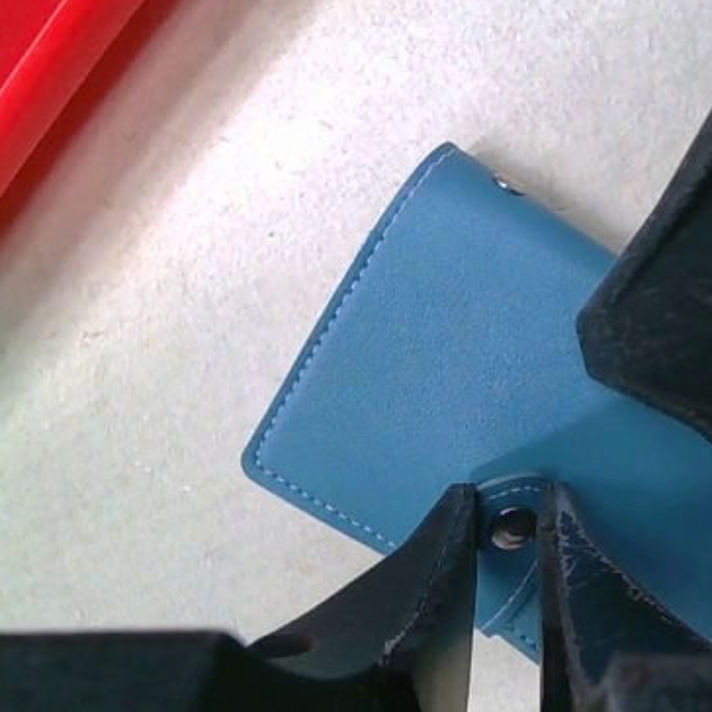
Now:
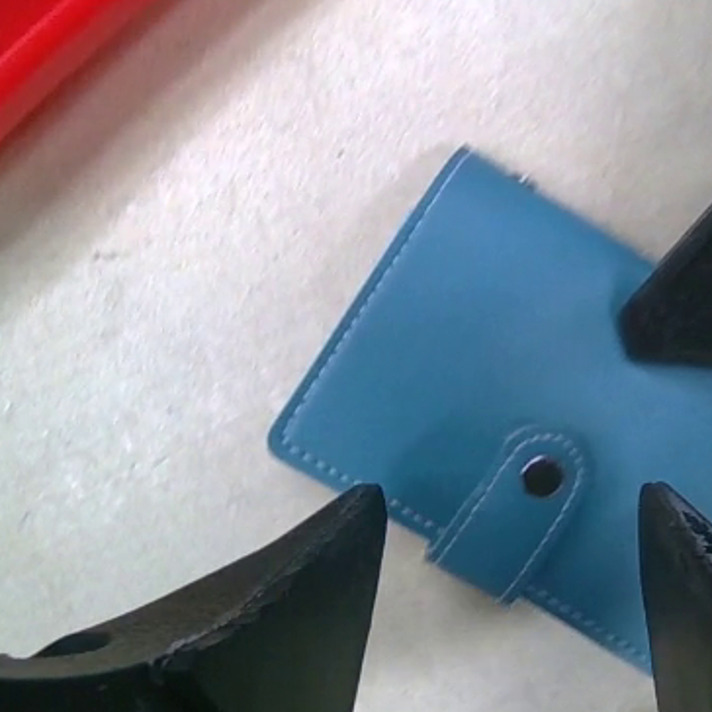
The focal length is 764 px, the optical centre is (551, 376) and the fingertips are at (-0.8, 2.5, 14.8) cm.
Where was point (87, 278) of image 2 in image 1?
[79, 354]
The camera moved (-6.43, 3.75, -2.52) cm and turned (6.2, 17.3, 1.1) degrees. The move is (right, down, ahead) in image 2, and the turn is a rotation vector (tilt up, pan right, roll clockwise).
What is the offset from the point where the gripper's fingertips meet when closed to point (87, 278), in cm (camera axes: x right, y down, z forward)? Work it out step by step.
Same point in image 1: (79, 354)
Lens distortion: small
With the camera's turn undone = (79, 354) rotated by (-6.2, -17.3, -1.1) degrees = (-331, 458)
Disparity in x = -331 - 87 = -418 px
Pixels from centre = -331 - 551 = -882 px
Depth = (focal length · move right - pixels from centre · move ahead) / disparity = (764 · (-6.43) - (-882) · (-2.52)) / (-418) = (-4912.52 - 2222.64) / (-418) = -7135.16 / (-418) = 17.1 cm
Right of the camera = (x - centre x) · depth / focal length = (87 - 551) · 17.1 / 764 = -10.4 cm
Down from the camera = (y - centre y) · depth / focal length = (278 - 376) · 17.1 / 764 = -2.2 cm
From the fingertips = (right, down, depth) - fingertips = (-10.4, -2.2, 17.1) - (-0.8, 2.5, 14.8) = (-9.6, -4.7, 2.3) cm
Between the fingers? no
